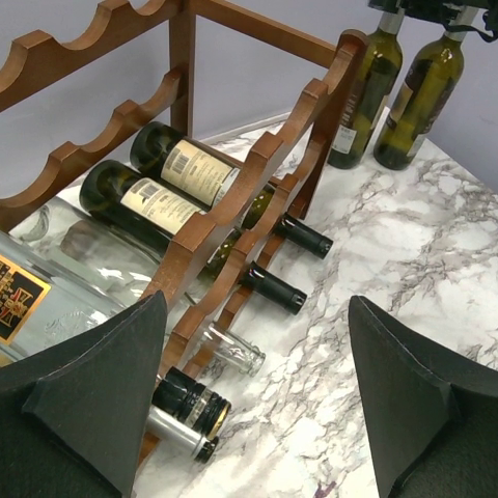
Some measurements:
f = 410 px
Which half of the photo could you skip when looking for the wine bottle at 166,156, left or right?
right

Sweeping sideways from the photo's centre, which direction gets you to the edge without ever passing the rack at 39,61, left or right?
right

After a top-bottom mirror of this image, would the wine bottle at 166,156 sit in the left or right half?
left

